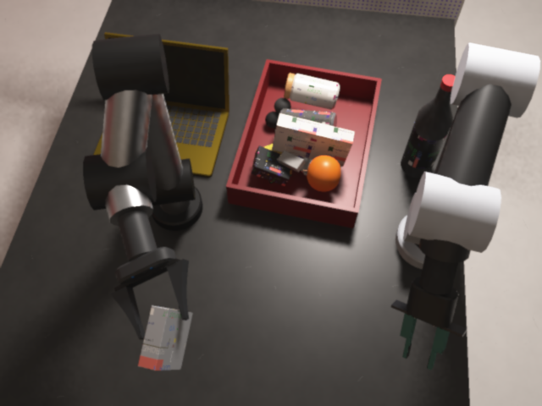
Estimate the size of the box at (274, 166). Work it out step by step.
True span ≈ 8.8 cm
Endpoints: (254, 159), (289, 172)
Apparent span = sqrt((289 - 254)^2 + (172 - 159)^2) = 37 px
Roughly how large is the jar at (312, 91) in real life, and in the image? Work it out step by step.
True span ≈ 12.5 cm
Endpoints: (286, 85), (337, 97)
Apparent span = sqrt((337 - 286)^2 + (97 - 85)^2) = 52 px
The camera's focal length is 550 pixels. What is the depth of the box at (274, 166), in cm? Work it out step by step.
Distance from the camera = focal length * true span / apparent span = 550 * 8.8 / 37 = 130.8 cm
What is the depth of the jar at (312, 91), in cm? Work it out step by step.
Distance from the camera = focal length * true span / apparent span = 550 * 12.5 / 52 = 132.2 cm
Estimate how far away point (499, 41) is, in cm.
254.7
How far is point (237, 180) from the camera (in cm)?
131.3
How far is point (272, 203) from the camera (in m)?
1.259
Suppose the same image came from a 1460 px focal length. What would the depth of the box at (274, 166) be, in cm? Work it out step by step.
Distance from the camera = focal length * true span / apparent span = 1460 * 8.8 / 37 = 347.2 cm
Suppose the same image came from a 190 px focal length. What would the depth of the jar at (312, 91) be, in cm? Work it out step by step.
Distance from the camera = focal length * true span / apparent span = 190 * 12.5 / 52 = 45.7 cm
